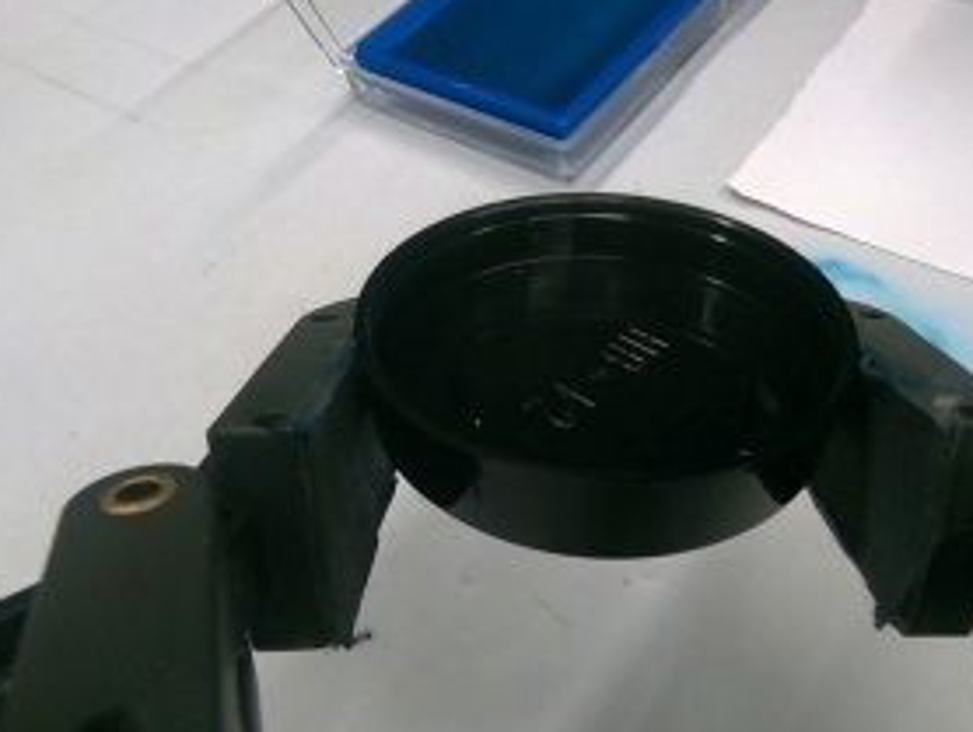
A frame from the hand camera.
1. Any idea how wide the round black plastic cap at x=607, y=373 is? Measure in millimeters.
53
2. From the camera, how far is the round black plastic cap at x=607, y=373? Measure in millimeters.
91
